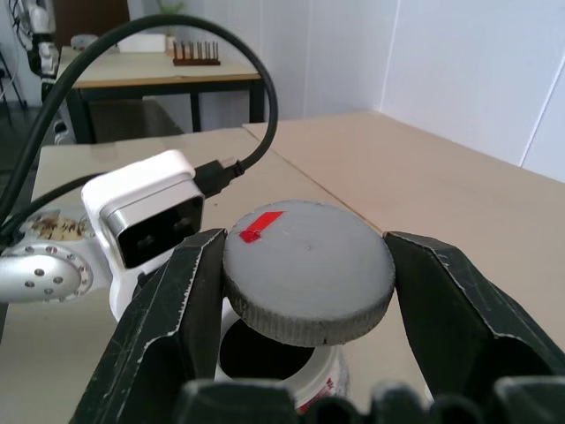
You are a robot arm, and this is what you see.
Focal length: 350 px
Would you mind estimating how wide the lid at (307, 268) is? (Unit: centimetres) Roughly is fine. 4 centimetres wide.
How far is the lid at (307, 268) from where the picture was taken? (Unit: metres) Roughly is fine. The lid at (307, 268) sits about 0.09 metres away.
